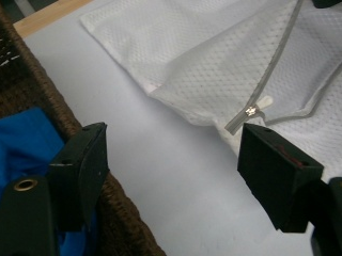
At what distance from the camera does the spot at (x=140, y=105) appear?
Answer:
The spot at (x=140, y=105) sits about 11.3 in away.
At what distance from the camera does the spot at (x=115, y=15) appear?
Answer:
The spot at (x=115, y=15) sits about 13.9 in away.
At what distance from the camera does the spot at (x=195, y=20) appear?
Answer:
The spot at (x=195, y=20) sits about 13.8 in away.
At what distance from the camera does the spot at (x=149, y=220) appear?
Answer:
The spot at (x=149, y=220) sits about 9.1 in away.
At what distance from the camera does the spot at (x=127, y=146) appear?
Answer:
The spot at (x=127, y=146) sits about 10.4 in away.
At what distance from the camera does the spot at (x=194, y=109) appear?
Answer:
The spot at (x=194, y=109) sits about 9.6 in away.
